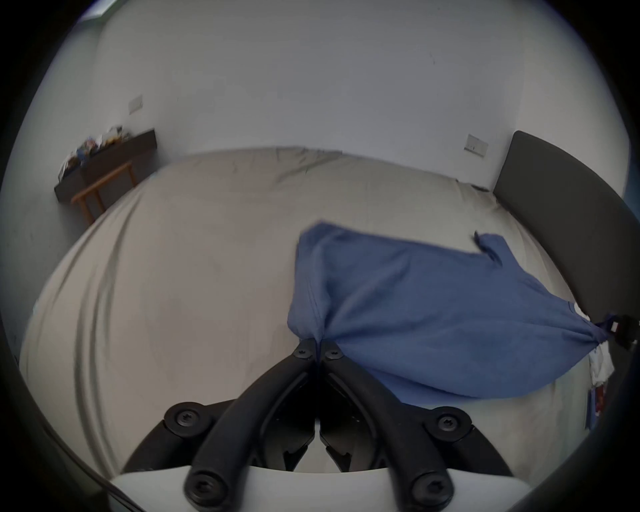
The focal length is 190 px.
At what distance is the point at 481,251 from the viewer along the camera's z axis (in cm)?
38.7

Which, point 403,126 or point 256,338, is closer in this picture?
point 256,338

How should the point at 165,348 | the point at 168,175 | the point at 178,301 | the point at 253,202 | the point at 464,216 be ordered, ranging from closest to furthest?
the point at 165,348 → the point at 178,301 → the point at 253,202 → the point at 464,216 → the point at 168,175

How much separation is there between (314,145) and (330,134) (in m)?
0.100

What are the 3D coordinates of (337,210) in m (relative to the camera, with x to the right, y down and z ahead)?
(0.041, -0.112, 0.444)

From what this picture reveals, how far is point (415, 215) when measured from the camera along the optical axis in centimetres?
47.5

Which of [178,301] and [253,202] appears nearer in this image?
[178,301]

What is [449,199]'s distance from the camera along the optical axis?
61.8cm

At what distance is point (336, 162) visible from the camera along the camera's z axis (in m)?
0.749

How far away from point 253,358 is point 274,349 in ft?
0.089

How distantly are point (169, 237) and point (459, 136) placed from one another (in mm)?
1316

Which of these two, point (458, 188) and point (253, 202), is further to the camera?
point (458, 188)

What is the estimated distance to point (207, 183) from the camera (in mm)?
536

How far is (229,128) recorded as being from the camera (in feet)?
2.639

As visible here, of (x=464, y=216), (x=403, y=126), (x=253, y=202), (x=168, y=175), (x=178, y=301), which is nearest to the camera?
(x=178, y=301)

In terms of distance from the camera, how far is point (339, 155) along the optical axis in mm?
837

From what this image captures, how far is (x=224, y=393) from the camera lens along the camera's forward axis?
0.157 meters

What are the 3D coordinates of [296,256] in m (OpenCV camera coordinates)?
(-0.039, 0.000, 0.316)

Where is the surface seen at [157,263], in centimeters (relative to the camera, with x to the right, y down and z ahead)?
(-31.3, 1.2, 27.6)

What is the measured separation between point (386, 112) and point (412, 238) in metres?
0.749

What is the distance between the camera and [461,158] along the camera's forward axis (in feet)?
2.618

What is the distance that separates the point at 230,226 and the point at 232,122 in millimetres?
830

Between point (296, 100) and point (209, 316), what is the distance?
38.33 inches
